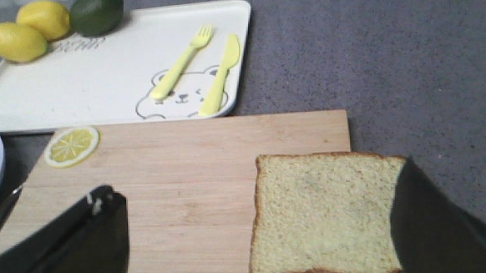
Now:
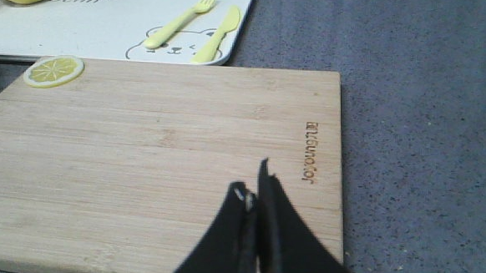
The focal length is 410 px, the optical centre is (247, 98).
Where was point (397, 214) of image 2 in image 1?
out of view
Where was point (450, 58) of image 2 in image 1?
[454, 69]
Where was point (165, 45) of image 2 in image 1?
[172, 93]
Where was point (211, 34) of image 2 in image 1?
[215, 73]
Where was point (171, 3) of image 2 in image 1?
[170, 38]
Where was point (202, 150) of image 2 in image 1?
[225, 224]
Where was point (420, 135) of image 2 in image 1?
[432, 172]
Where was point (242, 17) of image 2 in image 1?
[242, 50]
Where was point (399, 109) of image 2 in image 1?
[409, 142]
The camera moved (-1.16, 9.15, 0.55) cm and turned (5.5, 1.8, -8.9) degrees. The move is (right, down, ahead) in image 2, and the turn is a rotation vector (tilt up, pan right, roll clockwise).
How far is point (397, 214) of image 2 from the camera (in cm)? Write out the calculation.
Same point in image 1: out of view, so can't triangulate
Depth: about 28.9 cm
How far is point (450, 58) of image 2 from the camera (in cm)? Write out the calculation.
Same point in image 1: (454, 69)
Lens distortion: small
With the camera's turn undone = (454, 69) rotated by (-5.5, -1.8, 8.9) degrees = (437, 139)
Shift in y = 139 - 58 = 81 px
Pixels from centre = 139 - 98 = 41 px
Depth = (focal length * move down - pixels from centre * move ahead) / shift = (410 * 9.15 - 41 * 0.55) / 81 = (3751.5 - 22.55) / 81 = 3728.95 / 81 = 46.0 cm
